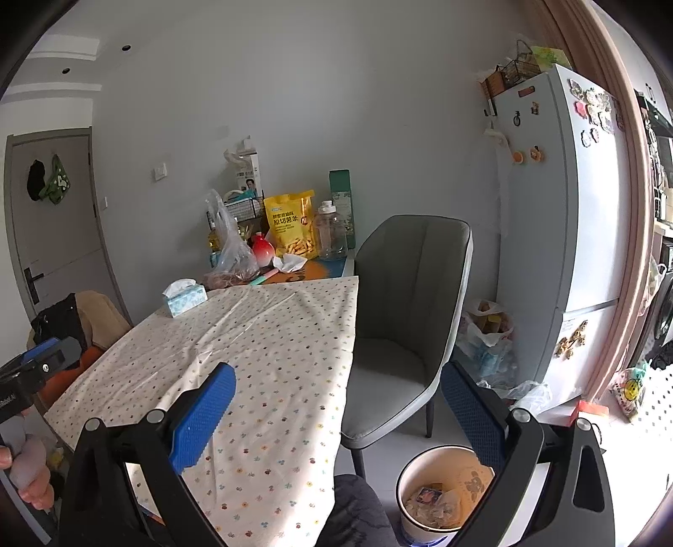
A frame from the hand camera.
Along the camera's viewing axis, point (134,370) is 44.1 centimetres out.
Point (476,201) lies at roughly 104.4 centimetres from the camera.
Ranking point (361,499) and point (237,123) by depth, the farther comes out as point (237,123).
